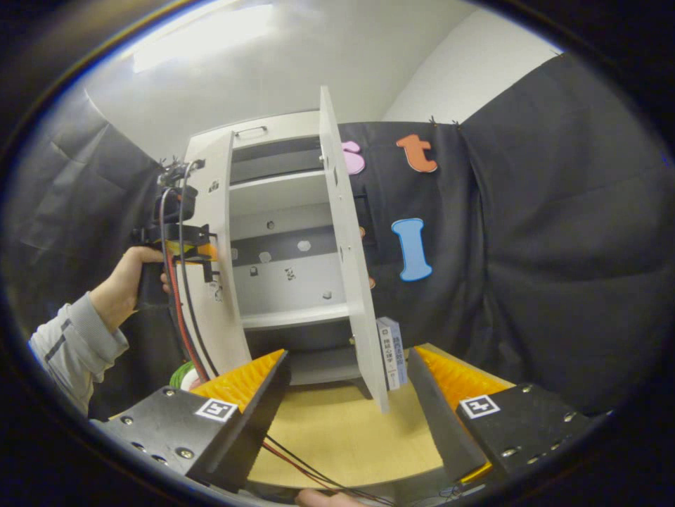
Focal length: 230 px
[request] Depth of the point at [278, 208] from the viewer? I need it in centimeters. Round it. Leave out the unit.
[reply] 88
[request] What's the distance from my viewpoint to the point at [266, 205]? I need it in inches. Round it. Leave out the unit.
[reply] 32
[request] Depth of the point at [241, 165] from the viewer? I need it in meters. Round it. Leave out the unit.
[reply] 0.72
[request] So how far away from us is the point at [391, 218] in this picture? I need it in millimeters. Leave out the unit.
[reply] 965
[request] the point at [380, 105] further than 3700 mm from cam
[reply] No
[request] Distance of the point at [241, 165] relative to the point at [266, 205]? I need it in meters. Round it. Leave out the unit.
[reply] 0.20
